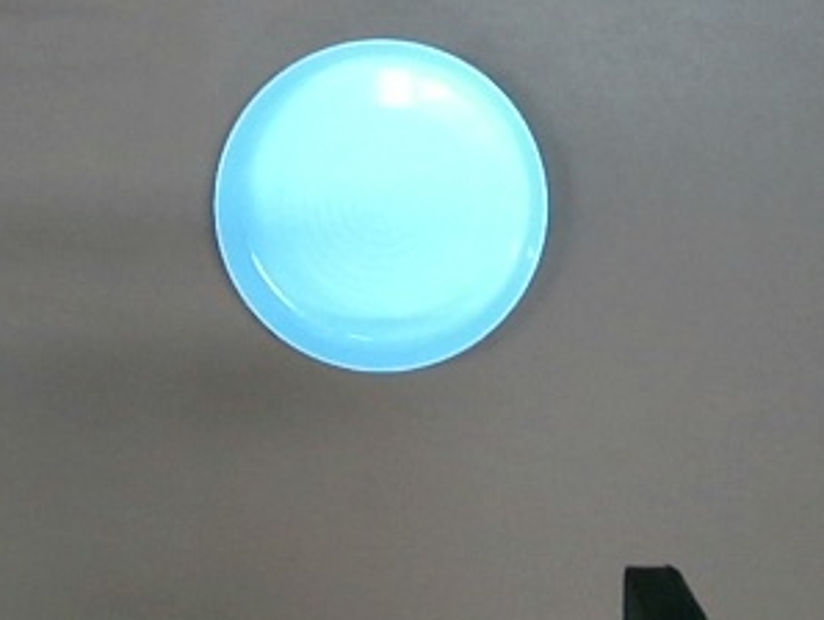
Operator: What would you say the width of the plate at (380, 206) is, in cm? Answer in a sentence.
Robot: I'd put it at 18.6 centimetres.
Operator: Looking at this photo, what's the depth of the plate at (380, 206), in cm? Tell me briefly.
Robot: Somewhere near 60.7 centimetres.
